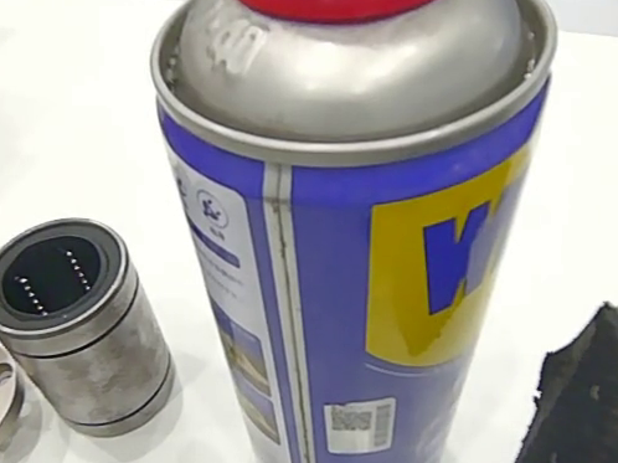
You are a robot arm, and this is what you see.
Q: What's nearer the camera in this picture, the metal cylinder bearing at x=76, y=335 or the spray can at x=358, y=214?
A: The spray can
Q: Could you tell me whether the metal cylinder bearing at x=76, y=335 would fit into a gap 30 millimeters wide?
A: Nope
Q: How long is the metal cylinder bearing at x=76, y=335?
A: 82 millimeters
